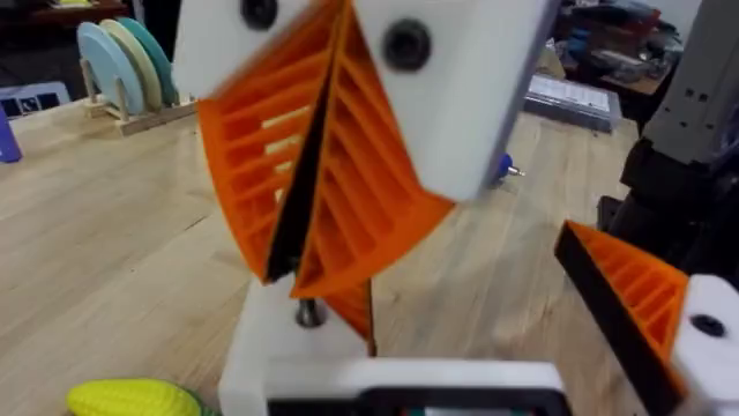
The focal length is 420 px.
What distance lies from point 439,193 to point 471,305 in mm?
298

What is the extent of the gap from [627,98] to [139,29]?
1.344 m

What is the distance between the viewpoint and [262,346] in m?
0.102

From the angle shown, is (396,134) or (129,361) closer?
(396,134)

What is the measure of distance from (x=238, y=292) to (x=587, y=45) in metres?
1.540

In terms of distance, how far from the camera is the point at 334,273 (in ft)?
0.438

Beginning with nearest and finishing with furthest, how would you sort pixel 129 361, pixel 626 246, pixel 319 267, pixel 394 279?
pixel 319 267
pixel 626 246
pixel 129 361
pixel 394 279

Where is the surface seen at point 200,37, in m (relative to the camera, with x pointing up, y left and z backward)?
(0.053, 0.050, -0.128)

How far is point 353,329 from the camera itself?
11.1 cm

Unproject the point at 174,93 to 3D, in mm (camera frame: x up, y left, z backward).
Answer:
(160, 257, -564)

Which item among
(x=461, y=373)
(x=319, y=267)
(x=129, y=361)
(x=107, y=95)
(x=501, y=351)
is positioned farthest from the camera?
(x=107, y=95)

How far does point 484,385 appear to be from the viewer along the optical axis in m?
0.099

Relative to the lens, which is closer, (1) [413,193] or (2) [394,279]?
(1) [413,193]

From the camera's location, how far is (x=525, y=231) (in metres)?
0.487

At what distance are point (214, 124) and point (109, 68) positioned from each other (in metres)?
0.501

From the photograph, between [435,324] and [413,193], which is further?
[435,324]

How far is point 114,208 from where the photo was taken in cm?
41.9

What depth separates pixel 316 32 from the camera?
11.7 centimetres

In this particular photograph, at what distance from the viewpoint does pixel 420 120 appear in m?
0.104

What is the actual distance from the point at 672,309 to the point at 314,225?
0.516 feet

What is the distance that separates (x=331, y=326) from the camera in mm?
110

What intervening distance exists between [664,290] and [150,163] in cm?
49.8

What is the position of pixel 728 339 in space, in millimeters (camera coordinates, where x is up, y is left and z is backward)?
(-41, -116, -135)
